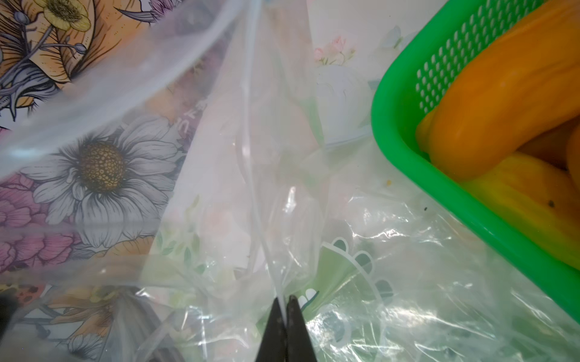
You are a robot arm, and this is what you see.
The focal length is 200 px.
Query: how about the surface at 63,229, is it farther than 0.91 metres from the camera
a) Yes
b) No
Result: b)
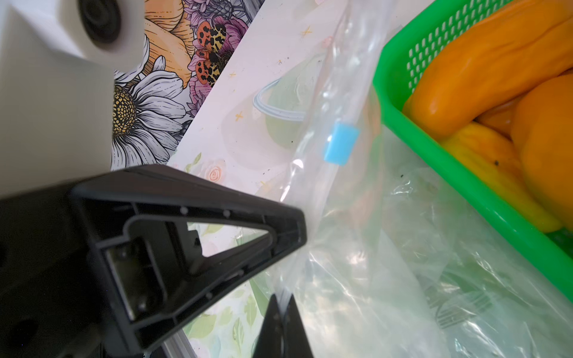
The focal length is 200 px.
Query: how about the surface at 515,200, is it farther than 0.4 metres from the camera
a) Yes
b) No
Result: b)
